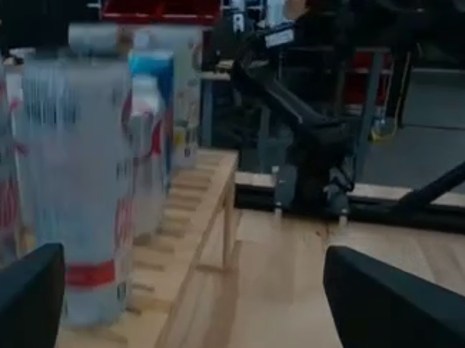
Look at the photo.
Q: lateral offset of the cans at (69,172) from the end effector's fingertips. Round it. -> Left: 6cm
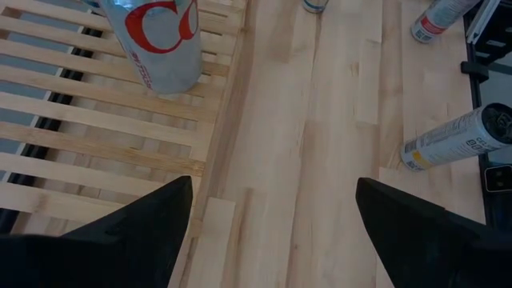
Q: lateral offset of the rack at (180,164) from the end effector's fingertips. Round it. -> Left: 8cm
